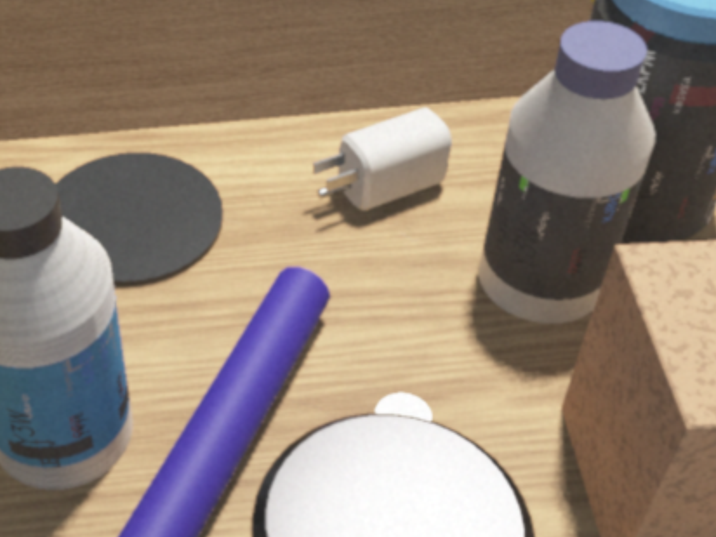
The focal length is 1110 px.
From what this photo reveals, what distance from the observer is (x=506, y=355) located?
0.476m

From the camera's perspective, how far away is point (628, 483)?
1.276 feet

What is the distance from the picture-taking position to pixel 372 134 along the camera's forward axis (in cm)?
51.4

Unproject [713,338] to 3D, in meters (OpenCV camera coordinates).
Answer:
(0.110, 0.022, 0.364)

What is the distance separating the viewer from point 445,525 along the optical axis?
0.959ft

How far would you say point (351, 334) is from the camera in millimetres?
478

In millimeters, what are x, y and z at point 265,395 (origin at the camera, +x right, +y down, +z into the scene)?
(-36, 49, 428)

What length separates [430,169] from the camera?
527 mm

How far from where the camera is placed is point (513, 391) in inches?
18.22

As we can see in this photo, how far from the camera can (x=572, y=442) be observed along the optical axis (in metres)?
0.446

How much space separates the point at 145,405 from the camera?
0.444 metres

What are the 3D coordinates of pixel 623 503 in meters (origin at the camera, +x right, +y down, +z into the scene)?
(0.090, 0.080, 0.395)
